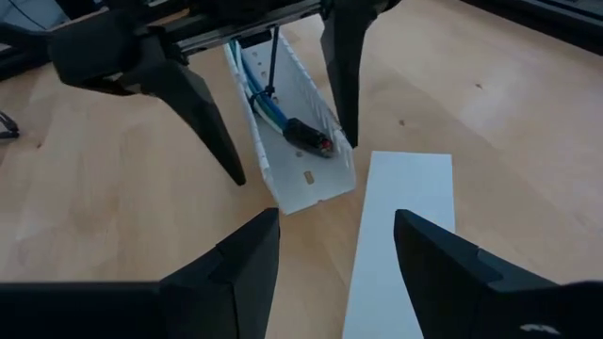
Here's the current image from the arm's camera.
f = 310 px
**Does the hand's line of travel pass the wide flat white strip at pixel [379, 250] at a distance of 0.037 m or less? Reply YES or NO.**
NO

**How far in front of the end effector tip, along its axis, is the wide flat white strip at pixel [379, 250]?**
5.7 cm

